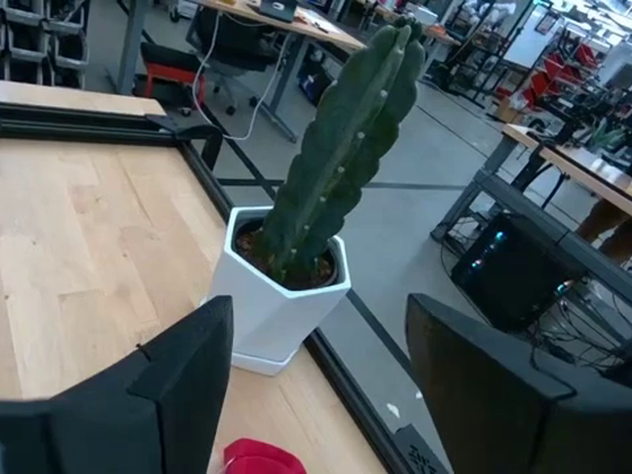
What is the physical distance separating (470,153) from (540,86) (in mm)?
954

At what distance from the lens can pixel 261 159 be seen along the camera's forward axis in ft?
9.423

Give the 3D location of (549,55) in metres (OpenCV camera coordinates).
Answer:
(2.468, -1.924, 4.751)

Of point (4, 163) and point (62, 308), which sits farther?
point (4, 163)

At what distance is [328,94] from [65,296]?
0.338 m

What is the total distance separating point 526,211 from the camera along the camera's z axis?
7.873ft

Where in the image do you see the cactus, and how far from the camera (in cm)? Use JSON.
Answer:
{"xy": [348, 138], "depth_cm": 34.2}

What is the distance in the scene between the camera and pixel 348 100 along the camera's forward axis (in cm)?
33.8

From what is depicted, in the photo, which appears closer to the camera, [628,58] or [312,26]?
[312,26]

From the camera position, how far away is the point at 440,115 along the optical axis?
5.389 m

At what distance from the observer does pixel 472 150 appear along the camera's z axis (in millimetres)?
5181

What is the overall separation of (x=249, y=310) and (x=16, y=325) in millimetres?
224

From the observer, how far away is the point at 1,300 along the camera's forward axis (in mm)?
392

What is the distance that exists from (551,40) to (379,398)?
4.682 metres

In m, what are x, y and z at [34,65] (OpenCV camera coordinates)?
(-1.303, -0.799, 1.854)

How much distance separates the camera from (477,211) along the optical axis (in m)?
3.004

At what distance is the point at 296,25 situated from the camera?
9.136 ft

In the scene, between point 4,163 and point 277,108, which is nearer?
point 4,163
